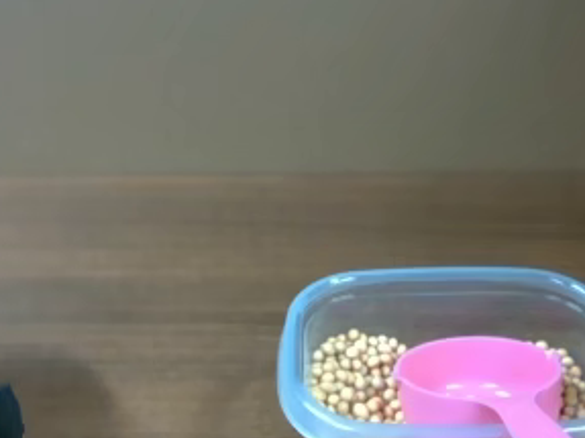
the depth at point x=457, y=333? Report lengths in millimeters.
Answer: 346 millimeters
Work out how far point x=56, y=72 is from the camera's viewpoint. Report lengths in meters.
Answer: 0.595 meters
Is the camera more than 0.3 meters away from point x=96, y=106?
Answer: Yes
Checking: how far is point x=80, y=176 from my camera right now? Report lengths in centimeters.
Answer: 63.8 centimeters
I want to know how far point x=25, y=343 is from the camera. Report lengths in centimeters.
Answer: 41.9 centimeters
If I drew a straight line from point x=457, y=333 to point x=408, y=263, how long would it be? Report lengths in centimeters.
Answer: 14.5 centimeters
